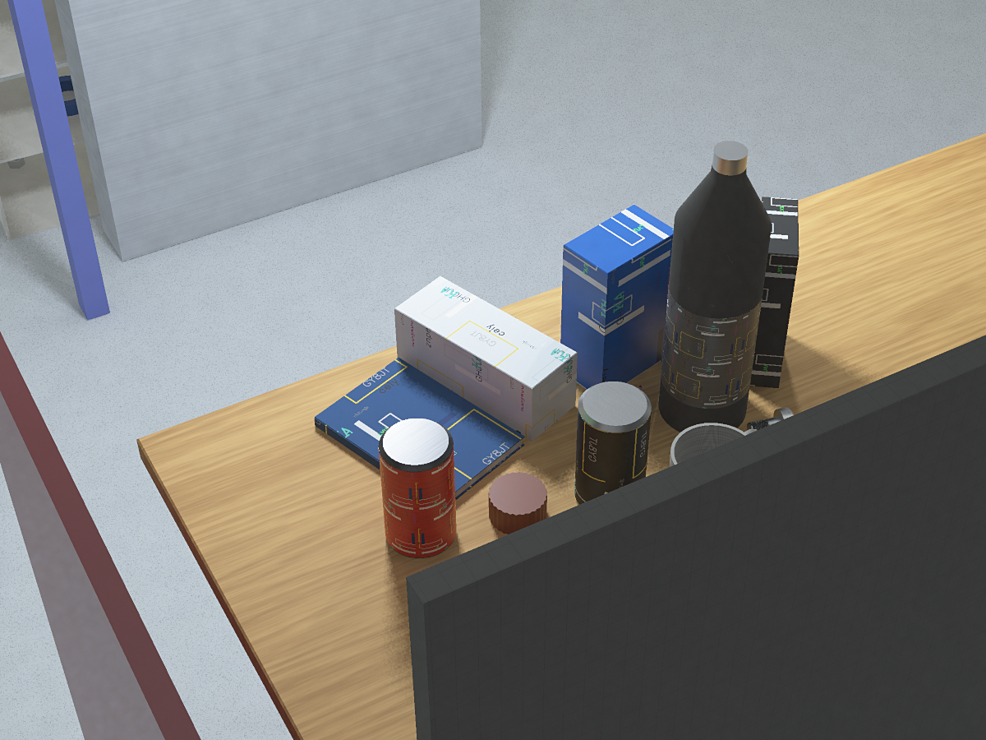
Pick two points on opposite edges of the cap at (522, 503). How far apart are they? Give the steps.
Real size ≈ 5.3 cm
Edges: (489, 503), (546, 503)
Apparent size = 546 - 489 = 57 px
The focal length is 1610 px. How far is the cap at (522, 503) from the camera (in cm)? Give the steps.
Distance from the camera = focal length · real size / apparent size = 1610 · 5.3 / 57 = 149.7 cm
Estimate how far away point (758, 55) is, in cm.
375.1
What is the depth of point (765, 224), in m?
1.449
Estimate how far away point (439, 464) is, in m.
1.402
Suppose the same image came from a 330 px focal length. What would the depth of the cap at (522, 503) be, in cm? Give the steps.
Distance from the camera = focal length · real size / apparent size = 330 · 5.3 / 57 = 30.7 cm
